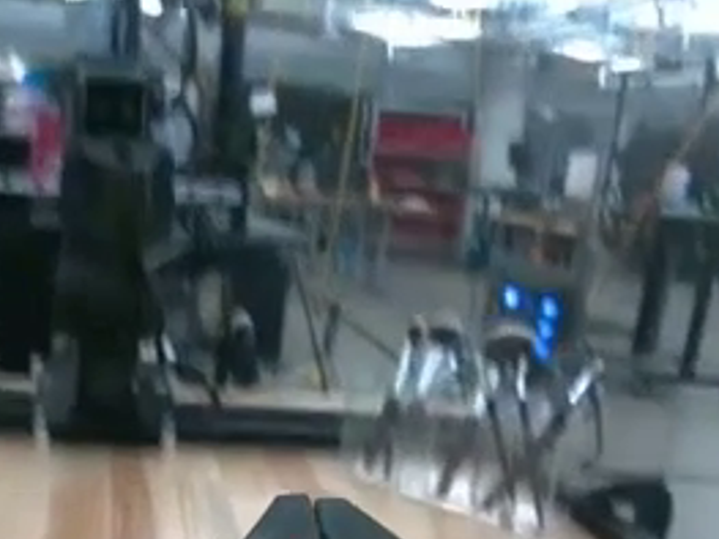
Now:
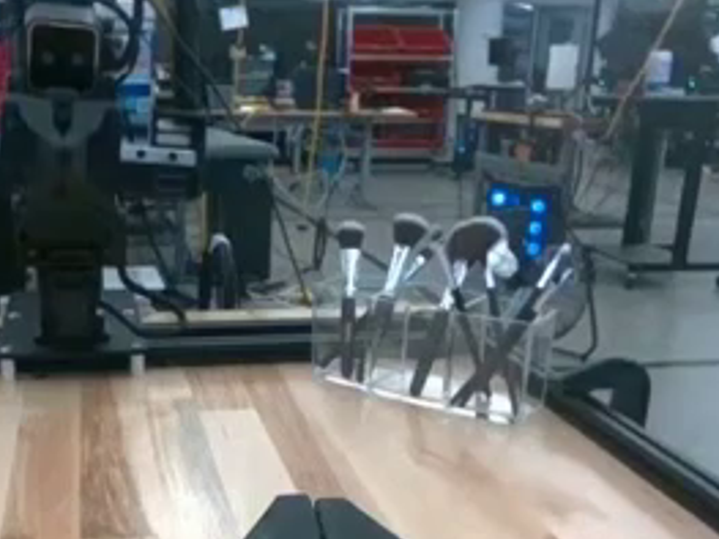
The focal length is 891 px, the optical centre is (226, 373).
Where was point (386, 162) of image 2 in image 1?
[402, 254]
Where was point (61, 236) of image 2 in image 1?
[101, 305]
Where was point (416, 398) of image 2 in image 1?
[442, 500]
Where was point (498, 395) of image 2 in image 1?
[524, 504]
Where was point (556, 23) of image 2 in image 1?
[576, 134]
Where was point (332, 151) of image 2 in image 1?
[349, 238]
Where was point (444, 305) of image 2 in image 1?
[474, 411]
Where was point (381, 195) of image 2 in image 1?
[395, 286]
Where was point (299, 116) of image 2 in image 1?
[320, 202]
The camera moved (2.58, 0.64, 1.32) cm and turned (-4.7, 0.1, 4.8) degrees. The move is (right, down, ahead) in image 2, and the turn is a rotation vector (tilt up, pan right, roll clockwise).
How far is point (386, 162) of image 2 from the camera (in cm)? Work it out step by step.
In image 1: (402, 254)
Lens distortion: small
Corrected for the turn = (402, 254) rotated by (4.7, -0.1, -4.8) degrees = (389, 164)
Shift in x = 389 − 386 = 3 px, too small to triangulate
Depth ≈ 455.6 cm
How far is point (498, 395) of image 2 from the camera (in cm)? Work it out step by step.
In image 1: (524, 504)
Lens distortion: small
Corrected for the turn = (524, 504) rotated by (4.7, -0.1, -4.8) degrees = (527, 405)
Shift in x = 527 − 498 = 29 px
Pixels from centre = 527 − 226 = 301 px
Depth = (focal length × move right − pixels from centre × move ahead) / shift = (891 × 2.58 − 301 × 1.32) / 29 = (2298.78 − 397.32) / 29 = 1901.46 / 29 = 65.6 cm
